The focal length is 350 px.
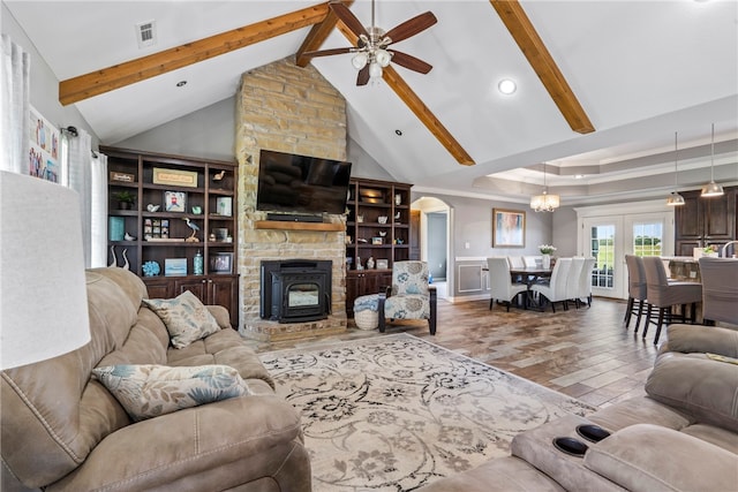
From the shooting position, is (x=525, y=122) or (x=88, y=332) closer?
(x=88, y=332)

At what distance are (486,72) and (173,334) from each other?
3953 mm

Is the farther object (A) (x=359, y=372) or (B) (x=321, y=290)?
(B) (x=321, y=290)

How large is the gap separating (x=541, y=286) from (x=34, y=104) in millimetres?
7026

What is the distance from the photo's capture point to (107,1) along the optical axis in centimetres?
225

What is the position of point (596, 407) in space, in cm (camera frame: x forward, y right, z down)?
(255, 167, 118)

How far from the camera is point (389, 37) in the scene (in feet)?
9.78

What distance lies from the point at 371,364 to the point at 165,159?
3.66 meters

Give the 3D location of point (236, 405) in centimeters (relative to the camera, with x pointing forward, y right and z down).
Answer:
(120, -46, 55)

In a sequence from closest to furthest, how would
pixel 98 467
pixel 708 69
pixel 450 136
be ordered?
1. pixel 98 467
2. pixel 708 69
3. pixel 450 136

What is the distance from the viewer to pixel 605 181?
7648mm

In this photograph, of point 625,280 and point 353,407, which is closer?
point 353,407

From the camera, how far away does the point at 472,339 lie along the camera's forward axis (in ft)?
14.6

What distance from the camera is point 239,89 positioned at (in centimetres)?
494

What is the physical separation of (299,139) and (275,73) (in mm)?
955

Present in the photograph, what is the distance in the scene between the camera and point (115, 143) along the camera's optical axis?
4445mm

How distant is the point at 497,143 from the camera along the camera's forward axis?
4625 mm

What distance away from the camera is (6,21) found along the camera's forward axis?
1882 millimetres

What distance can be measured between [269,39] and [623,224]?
8.21 meters

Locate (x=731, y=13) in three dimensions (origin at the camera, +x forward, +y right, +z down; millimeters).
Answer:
(2535, 2637, -1694)

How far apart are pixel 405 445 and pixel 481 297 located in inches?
249

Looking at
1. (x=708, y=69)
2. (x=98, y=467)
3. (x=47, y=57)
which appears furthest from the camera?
(x=708, y=69)

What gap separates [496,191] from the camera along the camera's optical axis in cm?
766
